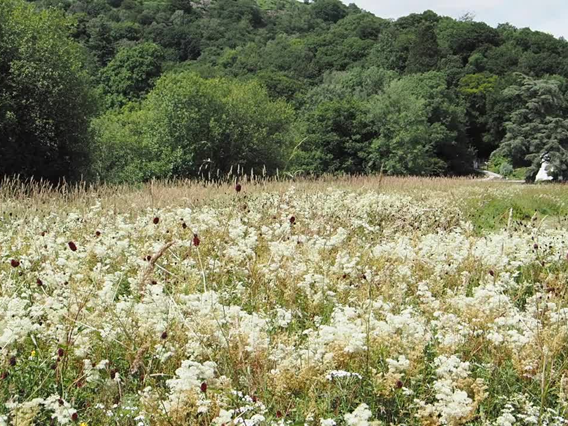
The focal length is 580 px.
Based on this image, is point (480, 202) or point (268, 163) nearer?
point (480, 202)

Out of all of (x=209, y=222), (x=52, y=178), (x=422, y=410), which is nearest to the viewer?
(x=422, y=410)

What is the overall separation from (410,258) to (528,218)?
40.8 feet

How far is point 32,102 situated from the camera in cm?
2509

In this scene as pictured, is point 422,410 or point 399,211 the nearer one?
point 422,410

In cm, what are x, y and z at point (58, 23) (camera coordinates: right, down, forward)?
(-1097, -921, 2806)

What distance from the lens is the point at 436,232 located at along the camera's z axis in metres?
9.12

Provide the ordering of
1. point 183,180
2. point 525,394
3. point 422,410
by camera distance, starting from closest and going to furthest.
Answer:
point 422,410
point 525,394
point 183,180

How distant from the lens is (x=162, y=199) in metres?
11.1

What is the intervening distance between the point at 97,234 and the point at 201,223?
145 centimetres

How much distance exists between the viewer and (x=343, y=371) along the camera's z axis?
2.93m

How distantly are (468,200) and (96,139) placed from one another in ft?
65.4

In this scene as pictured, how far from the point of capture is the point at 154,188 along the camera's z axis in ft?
41.4

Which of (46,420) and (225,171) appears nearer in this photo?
(46,420)

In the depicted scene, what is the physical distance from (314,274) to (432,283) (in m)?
1.21

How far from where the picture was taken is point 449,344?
345 cm

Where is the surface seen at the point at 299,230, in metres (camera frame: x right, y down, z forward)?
(0.19, 0.22, 7.17)

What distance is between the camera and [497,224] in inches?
478

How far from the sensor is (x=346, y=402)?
121 inches

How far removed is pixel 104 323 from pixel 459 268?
3.94 meters

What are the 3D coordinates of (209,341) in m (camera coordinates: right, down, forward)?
(-0.42, 0.72, 3.25)

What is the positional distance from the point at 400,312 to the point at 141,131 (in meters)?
53.4

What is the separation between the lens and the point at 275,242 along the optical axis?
538 centimetres
